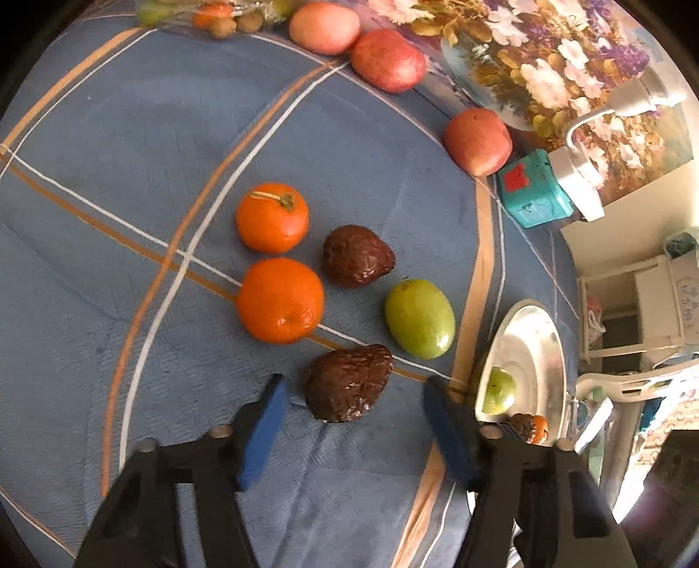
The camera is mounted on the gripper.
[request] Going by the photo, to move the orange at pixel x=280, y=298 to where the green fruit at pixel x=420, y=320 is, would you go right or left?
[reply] right
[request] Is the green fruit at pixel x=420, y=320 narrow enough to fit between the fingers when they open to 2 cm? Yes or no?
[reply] No
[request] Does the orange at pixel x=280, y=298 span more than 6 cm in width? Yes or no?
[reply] No
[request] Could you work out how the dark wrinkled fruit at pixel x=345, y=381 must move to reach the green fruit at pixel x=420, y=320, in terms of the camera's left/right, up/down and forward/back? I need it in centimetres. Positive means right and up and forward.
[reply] 4.0, 2.6, 2.6
